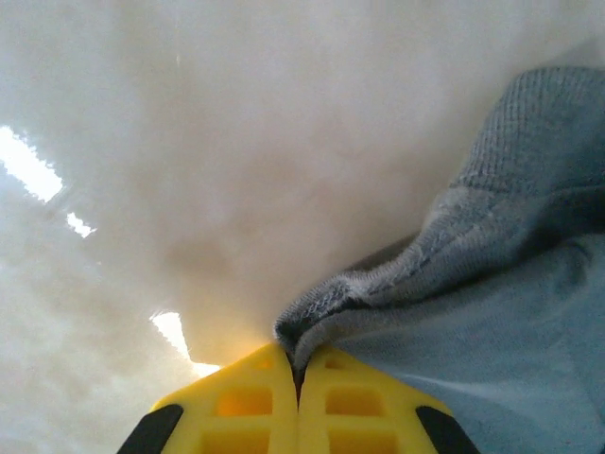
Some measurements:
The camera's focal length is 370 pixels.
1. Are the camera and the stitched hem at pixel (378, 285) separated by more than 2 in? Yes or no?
yes
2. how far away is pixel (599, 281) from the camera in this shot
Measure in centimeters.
7.7
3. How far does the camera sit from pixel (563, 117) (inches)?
2.6
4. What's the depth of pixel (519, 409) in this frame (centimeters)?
10.1
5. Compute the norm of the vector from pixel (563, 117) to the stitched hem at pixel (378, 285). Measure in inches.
1.8
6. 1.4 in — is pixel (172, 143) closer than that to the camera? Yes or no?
no
